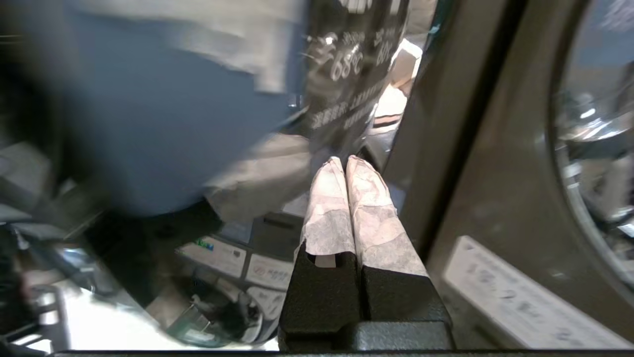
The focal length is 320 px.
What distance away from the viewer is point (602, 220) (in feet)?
1.096

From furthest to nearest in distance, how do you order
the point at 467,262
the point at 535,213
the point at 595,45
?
the point at 467,262, the point at 535,213, the point at 595,45

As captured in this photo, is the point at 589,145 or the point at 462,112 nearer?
the point at 589,145

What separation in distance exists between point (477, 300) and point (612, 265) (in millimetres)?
183

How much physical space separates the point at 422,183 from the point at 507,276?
7.38 inches

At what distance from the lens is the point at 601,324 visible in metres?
0.360

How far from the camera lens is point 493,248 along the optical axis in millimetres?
443

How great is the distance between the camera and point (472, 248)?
1.538 ft

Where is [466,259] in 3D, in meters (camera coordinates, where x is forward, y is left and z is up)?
(0.480, -0.220, -0.121)

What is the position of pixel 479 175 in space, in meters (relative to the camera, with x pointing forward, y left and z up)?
(0.443, -0.220, 0.003)

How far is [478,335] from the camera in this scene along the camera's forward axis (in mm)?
490

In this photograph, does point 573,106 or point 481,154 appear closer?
point 573,106

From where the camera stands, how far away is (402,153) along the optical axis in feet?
1.799

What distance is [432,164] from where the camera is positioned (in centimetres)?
53.2

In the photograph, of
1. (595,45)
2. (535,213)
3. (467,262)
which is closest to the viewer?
(595,45)

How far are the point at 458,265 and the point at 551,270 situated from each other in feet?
0.419

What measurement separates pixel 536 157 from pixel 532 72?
0.098 meters

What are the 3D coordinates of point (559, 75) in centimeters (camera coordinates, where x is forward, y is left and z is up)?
(34.1, -25.6, 10.9)

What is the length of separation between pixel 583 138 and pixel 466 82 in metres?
0.174

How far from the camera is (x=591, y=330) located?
369 mm

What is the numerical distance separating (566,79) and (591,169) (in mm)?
96

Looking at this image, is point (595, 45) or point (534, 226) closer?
point (595, 45)

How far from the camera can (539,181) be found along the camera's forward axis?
379mm
